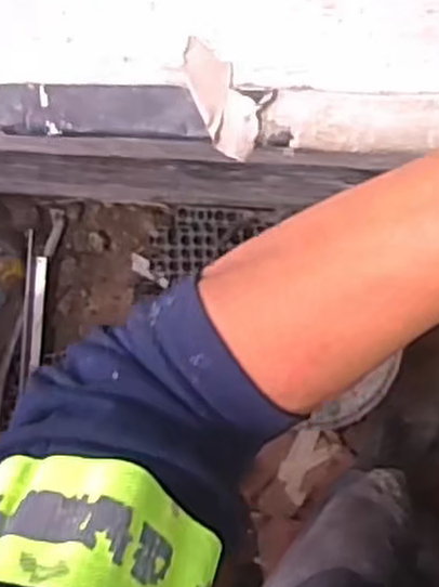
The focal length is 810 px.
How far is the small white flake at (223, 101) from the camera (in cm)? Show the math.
Opposite edges: (189, 36), (246, 160)
Actual size: about 6.5 cm
Size in the image = sqrt((246 - 189)^2 + (160 - 36)^2) = 136 px
Depth = focal length * actual size / size in the image = 810 * 6.5 / 136 = 38.7 cm
